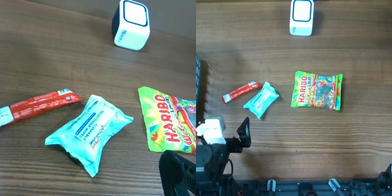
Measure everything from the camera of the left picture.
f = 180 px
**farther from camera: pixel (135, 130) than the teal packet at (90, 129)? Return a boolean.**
True

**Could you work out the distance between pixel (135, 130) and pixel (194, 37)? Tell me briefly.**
It's about 57.7 cm.

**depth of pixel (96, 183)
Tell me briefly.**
About 24.3 cm from the camera.

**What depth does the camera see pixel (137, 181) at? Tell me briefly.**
Around 26.9 cm.

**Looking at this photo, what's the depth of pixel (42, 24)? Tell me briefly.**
About 45.5 cm.

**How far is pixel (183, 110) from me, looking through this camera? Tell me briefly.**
Around 37.7 cm.

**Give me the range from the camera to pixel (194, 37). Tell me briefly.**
It's roughly 73.4 cm from the lens.

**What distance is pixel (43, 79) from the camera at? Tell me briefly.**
33.0 cm or so.

